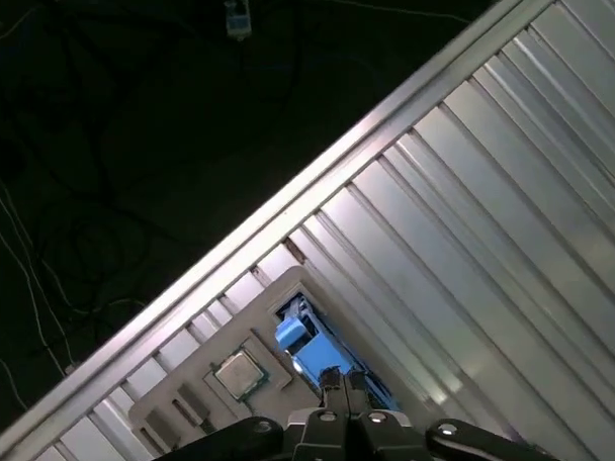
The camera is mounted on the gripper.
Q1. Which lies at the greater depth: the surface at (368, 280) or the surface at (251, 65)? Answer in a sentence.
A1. I think the surface at (251, 65).

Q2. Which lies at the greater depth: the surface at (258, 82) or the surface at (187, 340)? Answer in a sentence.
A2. I think the surface at (258, 82).

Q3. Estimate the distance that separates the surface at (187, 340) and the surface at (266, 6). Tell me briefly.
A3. Straight line: 1.18 m.

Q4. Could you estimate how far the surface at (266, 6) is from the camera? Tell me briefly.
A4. Estimated at 1.24 m.

